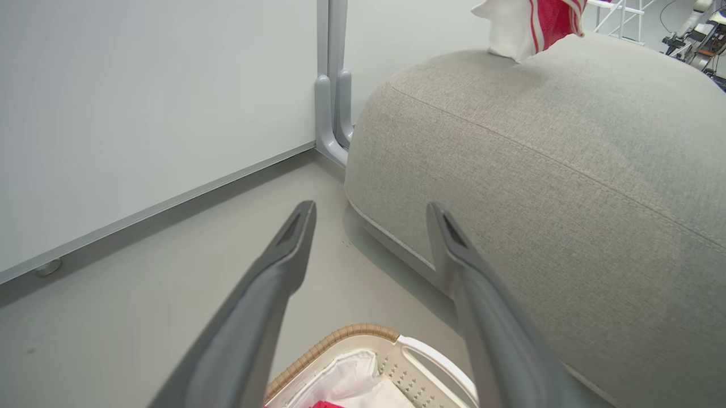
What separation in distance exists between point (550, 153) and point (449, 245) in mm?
273

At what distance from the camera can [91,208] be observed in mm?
435

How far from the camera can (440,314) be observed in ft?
1.695

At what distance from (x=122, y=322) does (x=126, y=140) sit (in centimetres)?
29.6

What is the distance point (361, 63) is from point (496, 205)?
21.52 inches

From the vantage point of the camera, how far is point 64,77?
330 millimetres

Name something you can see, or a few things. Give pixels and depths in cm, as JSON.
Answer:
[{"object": "wall", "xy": [142, 114], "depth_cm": 41.9}]

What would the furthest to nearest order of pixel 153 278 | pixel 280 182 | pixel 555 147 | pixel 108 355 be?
1. pixel 280 182
2. pixel 153 278
3. pixel 108 355
4. pixel 555 147

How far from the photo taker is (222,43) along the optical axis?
1.465 ft

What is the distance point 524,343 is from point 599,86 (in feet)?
1.510

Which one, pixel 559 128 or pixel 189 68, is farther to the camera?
pixel 189 68

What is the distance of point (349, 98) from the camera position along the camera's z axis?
710 mm

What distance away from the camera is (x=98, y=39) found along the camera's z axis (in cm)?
33.5

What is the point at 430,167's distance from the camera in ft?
1.172

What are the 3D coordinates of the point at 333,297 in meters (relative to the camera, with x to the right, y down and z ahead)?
(-0.057, 0.154, 0.516)

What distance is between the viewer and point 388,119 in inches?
15.28

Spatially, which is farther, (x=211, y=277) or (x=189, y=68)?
(x=211, y=277)

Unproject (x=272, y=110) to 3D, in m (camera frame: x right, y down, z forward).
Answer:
(-0.195, -0.225, 0.584)
